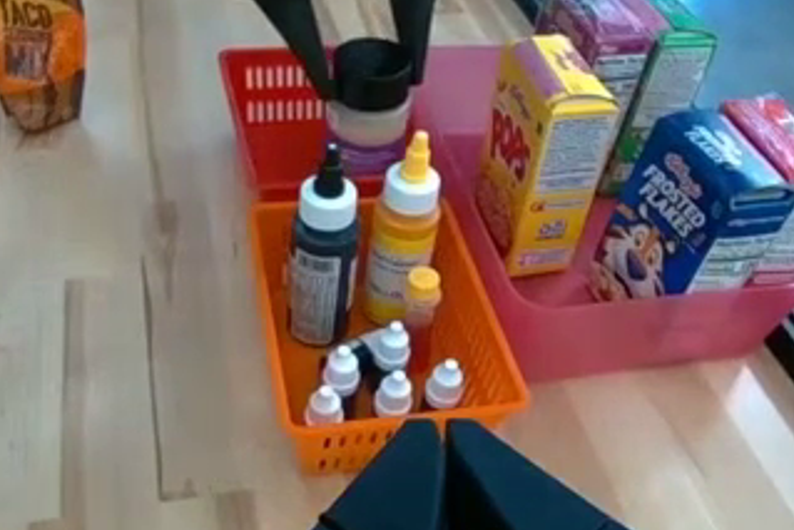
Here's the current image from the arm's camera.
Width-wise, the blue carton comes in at 0.081 m.
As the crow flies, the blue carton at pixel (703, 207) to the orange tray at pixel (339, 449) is 0.211 m.
